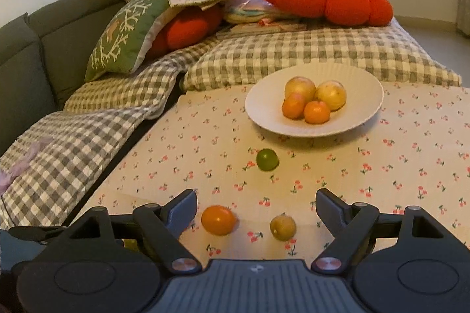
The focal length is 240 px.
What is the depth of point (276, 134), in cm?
36.9
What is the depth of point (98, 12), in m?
0.798
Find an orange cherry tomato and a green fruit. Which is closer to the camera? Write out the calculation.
Orange cherry tomato: at (218, 220), depth ≈ 24.1 cm
Green fruit: at (267, 161), depth ≈ 30.5 cm
Compare the depths: 24.1 < 30.5
Closer to the camera: orange cherry tomato
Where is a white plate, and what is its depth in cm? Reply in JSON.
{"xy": [264, 100], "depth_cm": 39.5}
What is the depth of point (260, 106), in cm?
38.0
